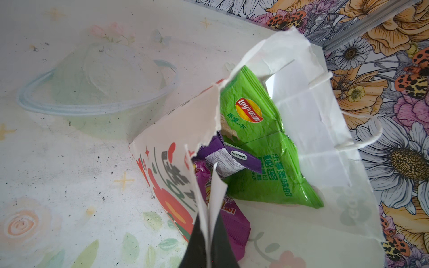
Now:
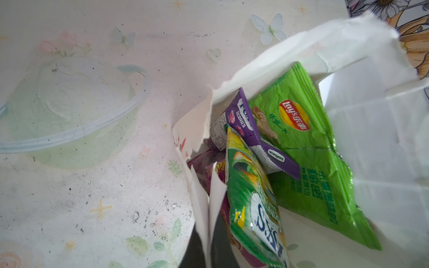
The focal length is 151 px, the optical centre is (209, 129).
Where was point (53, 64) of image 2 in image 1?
[100, 46]
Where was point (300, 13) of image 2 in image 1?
hidden
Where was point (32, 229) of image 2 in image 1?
[55, 190]
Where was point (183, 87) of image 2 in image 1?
[204, 88]
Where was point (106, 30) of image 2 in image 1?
[148, 30]
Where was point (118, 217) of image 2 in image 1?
[138, 191]
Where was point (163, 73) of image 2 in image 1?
[190, 73]
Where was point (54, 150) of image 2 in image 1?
[89, 119]
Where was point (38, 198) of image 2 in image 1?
[67, 161]
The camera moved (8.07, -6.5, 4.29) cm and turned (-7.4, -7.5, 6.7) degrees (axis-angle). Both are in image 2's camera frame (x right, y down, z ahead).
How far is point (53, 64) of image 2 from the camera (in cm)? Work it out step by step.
In image 1: (100, 46)
Lens distortion: small, but non-square pixels can throw off triangulation
Estimated depth ≈ 27.2 cm
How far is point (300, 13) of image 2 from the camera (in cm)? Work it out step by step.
In image 1: hidden, so can't triangulate
Estimated depth ≈ 45.4 cm
